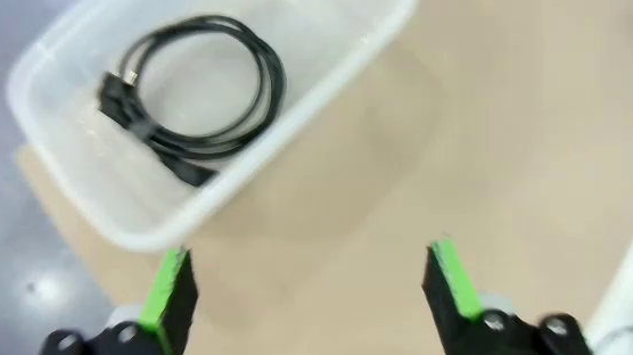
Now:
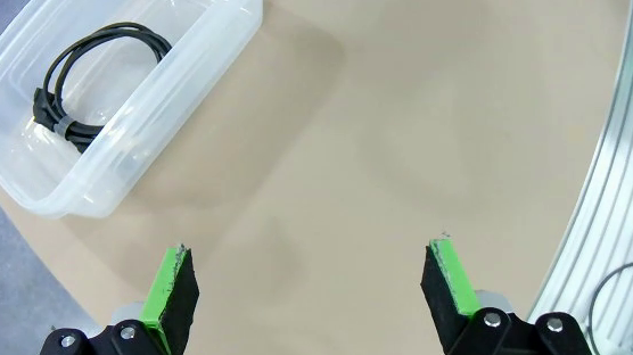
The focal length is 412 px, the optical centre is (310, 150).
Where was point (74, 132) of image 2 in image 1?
[158, 139]
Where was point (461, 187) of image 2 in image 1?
[534, 257]
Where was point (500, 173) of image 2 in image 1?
[566, 248]
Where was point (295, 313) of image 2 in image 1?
out of view
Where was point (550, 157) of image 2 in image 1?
[605, 238]
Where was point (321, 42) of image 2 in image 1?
[430, 87]
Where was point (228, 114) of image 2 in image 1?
[330, 147]
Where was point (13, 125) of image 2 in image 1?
[68, 110]
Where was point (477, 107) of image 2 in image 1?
[558, 182]
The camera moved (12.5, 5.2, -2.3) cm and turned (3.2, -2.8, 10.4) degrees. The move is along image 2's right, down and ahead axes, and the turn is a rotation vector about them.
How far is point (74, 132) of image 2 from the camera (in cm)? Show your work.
Match in image 1: (158, 139)
Lens distortion: too large to triangulate
Depth ~ 37.1 cm
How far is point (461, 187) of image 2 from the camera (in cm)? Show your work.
Match in image 1: (534, 257)
Lens distortion: too large to triangulate
Depth ~ 38.5 cm
